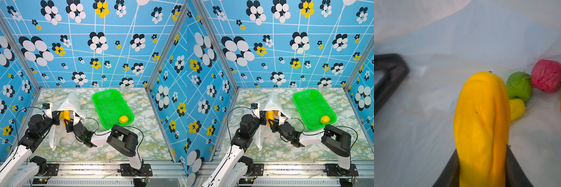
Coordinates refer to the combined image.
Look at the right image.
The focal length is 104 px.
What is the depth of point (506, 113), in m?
0.088
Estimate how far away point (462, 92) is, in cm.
9.3
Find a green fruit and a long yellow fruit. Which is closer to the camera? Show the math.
Green fruit: at (519, 86), depth ~ 23.8 cm
Long yellow fruit: at (482, 121), depth ~ 7.7 cm
Comparison: 7.7 < 23.8
Closer to the camera: long yellow fruit
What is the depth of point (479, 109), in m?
0.080
